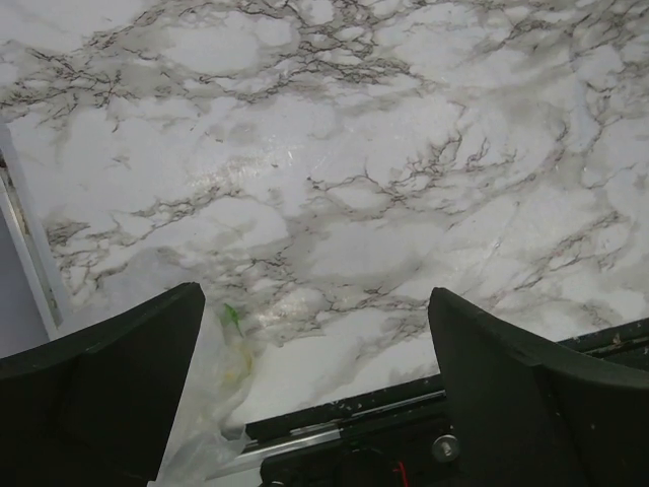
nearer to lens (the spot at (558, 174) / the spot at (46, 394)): spot at (46, 394)
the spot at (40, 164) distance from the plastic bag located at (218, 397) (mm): 270
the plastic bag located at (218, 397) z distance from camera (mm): 389
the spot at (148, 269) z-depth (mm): 369
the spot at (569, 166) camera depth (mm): 380
